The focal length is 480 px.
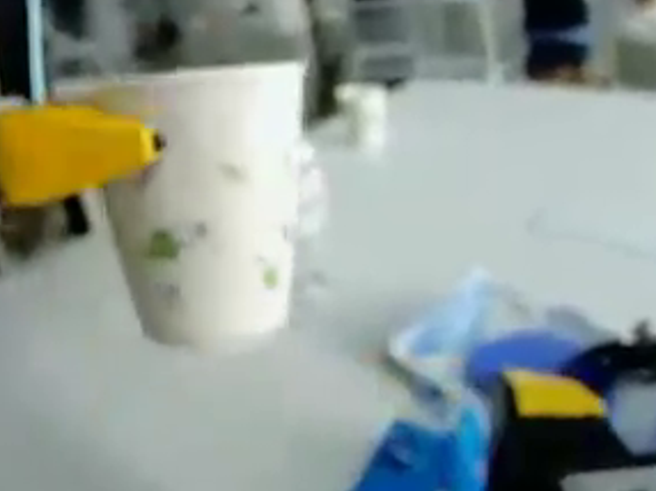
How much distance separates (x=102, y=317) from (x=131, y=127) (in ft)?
1.158

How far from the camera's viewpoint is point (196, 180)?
12.0 cm

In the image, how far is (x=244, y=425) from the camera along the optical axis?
0.984ft

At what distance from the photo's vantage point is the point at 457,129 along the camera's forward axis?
0.762m

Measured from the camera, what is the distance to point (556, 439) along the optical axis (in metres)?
0.085

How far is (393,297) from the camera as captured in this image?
410 millimetres

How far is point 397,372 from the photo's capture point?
1.090ft

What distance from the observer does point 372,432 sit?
288 millimetres

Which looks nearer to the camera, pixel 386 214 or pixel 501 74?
pixel 386 214

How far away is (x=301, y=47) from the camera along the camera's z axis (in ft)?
10.926

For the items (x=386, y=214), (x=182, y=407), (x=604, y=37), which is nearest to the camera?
(x=182, y=407)

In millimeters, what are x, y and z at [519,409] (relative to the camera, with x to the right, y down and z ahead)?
(43, 36, 96)

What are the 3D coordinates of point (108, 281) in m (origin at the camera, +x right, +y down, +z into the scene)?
(-0.220, 0.042, 0.464)

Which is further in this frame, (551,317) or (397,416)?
(551,317)

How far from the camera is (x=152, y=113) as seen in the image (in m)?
0.112

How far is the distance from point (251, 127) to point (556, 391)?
0.327 feet

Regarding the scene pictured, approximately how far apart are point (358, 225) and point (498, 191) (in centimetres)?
17.8

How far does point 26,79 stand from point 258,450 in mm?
470

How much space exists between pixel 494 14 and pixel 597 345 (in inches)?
82.11

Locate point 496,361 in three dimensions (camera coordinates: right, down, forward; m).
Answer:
(0.116, 0.080, 0.310)

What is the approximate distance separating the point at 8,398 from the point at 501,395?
36.0 centimetres

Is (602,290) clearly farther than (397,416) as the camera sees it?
Yes

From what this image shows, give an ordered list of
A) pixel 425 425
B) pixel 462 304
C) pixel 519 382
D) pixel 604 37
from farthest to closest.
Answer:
pixel 604 37
pixel 462 304
pixel 425 425
pixel 519 382
